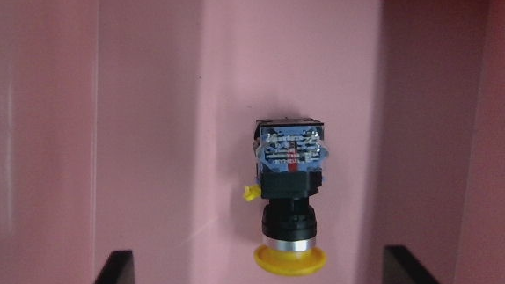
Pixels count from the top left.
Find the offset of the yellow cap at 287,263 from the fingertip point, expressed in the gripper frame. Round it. Right: 2 centimetres / down: 3 centimetres / forward: 5 centimetres.
